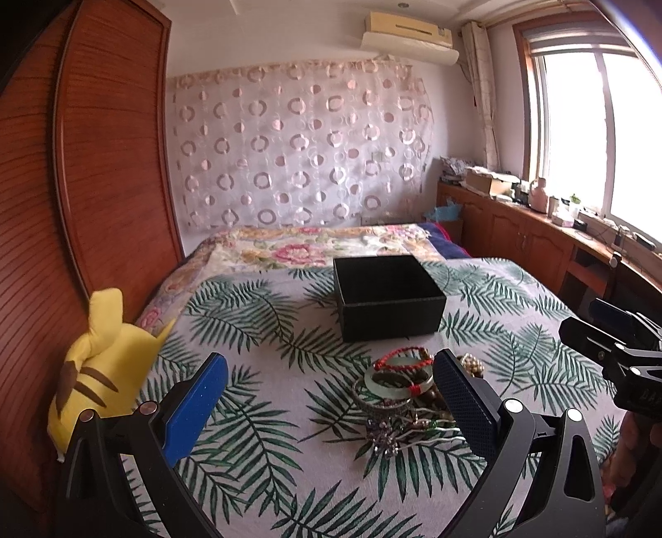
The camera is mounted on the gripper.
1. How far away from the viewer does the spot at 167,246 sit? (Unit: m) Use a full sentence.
From where the picture was taken, the spot at 167,246 is about 1.1m away.
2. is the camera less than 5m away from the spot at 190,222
Yes
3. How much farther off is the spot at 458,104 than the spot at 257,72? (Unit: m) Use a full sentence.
Taking the spot at 257,72 as the reference, the spot at 458,104 is farther away by 0.3m.
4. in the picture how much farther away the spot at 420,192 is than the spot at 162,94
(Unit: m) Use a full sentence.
The distance from the camera to the spot at 420,192 exceeds that to the spot at 162,94 by 1.4m.
